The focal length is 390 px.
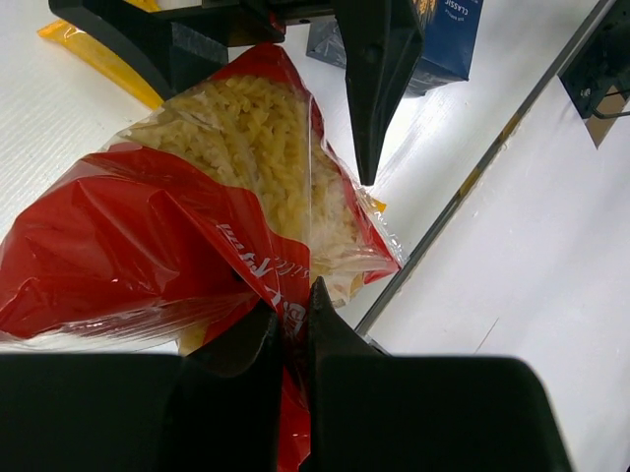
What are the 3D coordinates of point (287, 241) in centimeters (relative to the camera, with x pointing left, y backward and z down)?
(0.9, -12.9, 0.1)

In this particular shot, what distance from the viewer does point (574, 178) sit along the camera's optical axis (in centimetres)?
52.3

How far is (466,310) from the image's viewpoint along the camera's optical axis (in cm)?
46.9

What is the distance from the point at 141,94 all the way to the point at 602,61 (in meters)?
0.572

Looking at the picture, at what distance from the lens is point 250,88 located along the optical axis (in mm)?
171

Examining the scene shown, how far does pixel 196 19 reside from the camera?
0.188m

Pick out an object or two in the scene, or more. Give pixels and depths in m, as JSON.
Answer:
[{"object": "metal rail", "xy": [473, 177], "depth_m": 0.457}]

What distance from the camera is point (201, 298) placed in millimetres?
123

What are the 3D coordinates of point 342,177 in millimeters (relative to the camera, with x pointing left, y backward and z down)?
(-14, -202, -32)

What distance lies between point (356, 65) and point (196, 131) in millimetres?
68

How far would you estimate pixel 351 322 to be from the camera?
41.4cm

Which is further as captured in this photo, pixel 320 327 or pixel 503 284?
pixel 503 284

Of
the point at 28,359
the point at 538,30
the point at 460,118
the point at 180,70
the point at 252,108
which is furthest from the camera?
the point at 538,30

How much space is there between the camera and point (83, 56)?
0.277m

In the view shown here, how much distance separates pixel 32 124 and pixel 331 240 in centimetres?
25.6

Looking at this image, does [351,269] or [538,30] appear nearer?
[351,269]

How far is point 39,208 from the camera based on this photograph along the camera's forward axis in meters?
0.116

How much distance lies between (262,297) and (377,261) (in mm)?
124
